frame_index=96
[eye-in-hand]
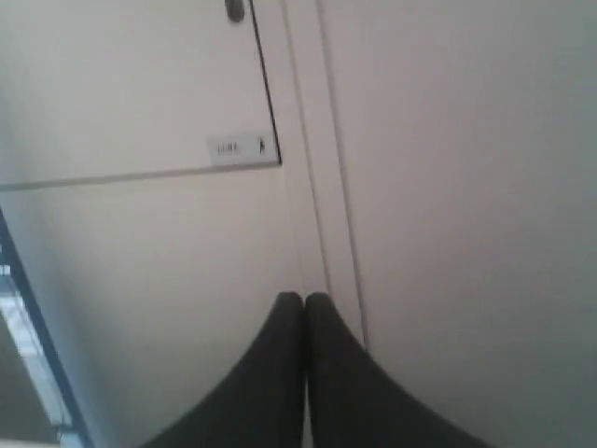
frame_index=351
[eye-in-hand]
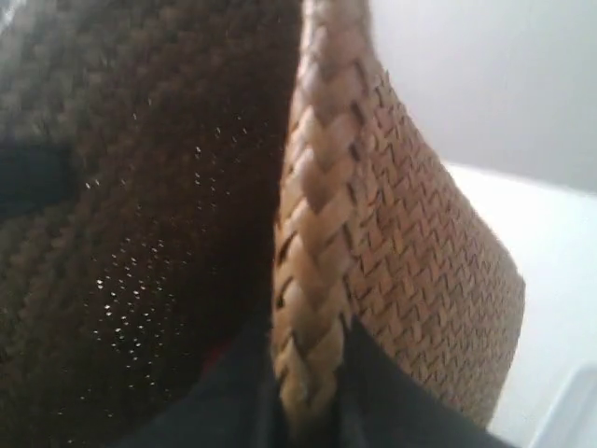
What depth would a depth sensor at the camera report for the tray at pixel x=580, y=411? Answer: Approximately 41.7 centimetres.
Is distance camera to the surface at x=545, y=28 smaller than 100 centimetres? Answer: Yes.
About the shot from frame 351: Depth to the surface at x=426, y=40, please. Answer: Approximately 83.7 centimetres.
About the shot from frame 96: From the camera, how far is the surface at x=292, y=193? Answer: Approximately 86.2 centimetres.
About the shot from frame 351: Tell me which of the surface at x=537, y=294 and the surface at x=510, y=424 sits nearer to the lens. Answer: The surface at x=510, y=424.
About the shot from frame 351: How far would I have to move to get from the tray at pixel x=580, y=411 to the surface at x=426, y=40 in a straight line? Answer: Approximately 64.0 centimetres.
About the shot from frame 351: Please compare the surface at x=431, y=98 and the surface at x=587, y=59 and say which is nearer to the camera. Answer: The surface at x=587, y=59.
